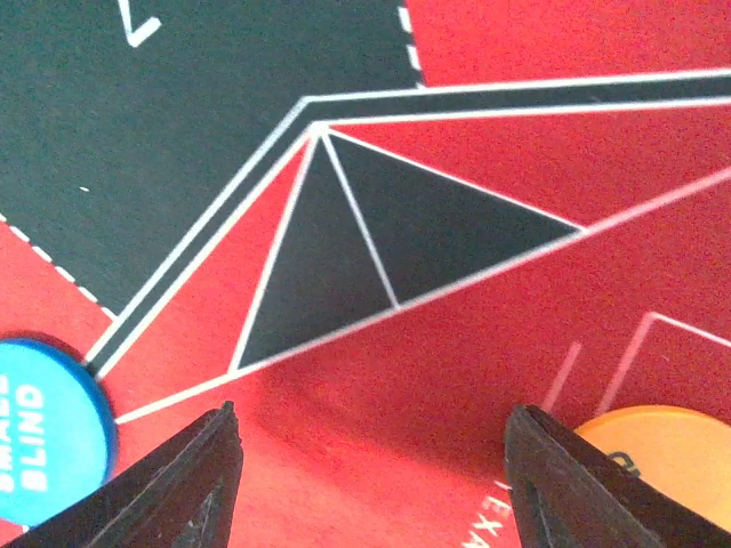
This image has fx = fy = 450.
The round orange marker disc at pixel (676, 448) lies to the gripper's right.
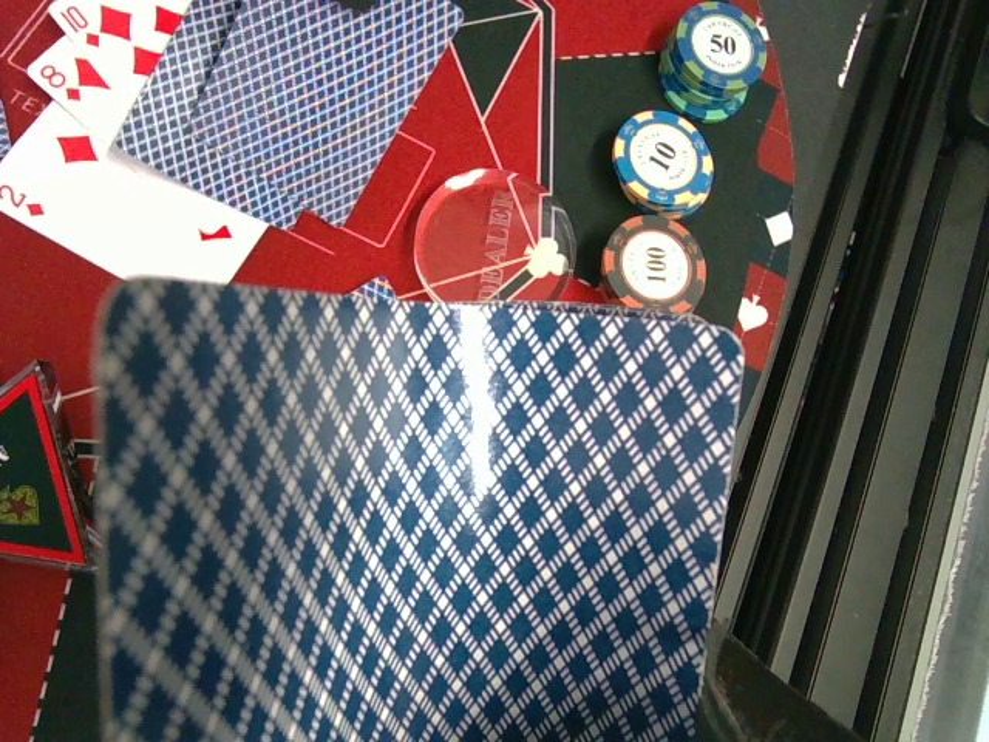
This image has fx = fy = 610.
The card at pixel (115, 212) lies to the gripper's left.
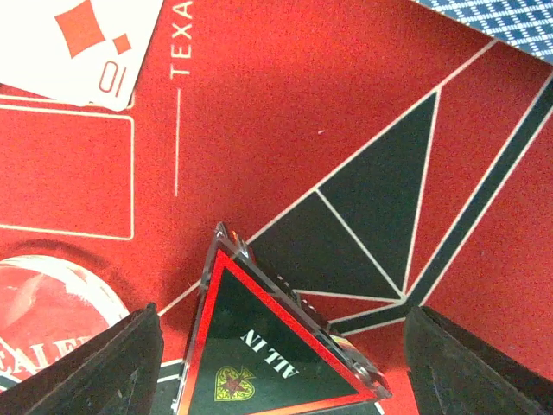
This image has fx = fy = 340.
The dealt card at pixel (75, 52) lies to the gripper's left.
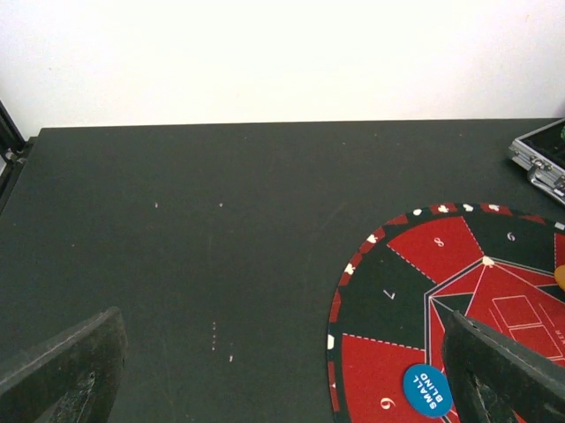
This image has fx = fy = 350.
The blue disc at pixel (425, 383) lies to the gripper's right.
